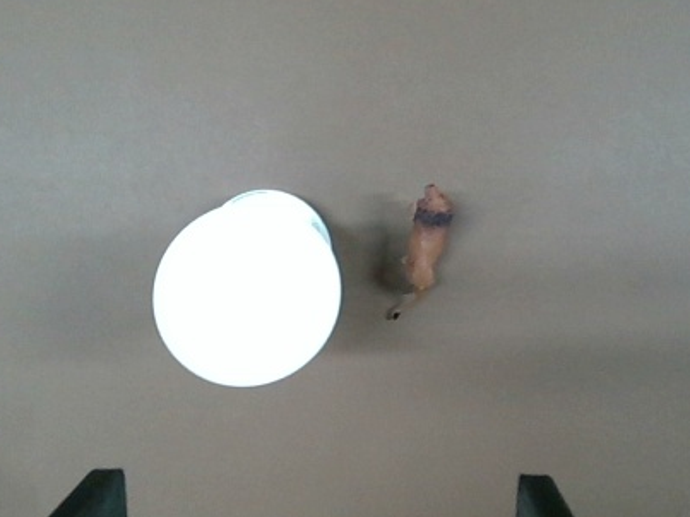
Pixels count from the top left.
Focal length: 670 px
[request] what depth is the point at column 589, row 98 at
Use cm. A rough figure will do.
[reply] roughly 63 cm
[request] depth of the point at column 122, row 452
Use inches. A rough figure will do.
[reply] roughly 26 in
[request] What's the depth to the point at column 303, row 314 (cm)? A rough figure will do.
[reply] roughly 41 cm
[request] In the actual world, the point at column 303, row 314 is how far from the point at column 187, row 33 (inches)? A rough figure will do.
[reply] roughly 13 in
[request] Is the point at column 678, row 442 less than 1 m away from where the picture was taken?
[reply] yes
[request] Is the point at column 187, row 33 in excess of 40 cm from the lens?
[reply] yes
